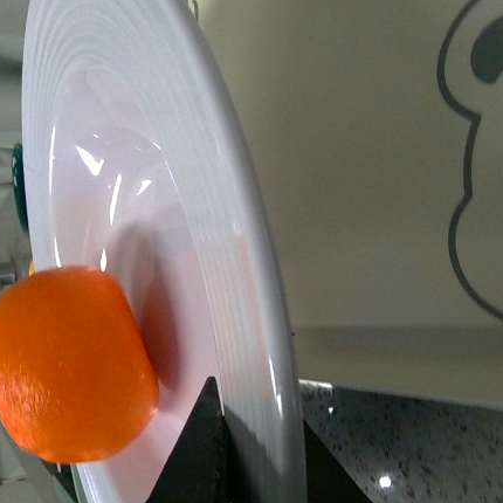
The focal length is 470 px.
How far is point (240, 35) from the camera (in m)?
0.20
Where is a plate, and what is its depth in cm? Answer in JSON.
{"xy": [142, 183], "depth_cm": 16.3}
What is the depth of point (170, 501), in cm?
6.4
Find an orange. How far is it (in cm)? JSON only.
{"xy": [71, 381], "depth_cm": 14.5}
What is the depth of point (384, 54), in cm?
14.4
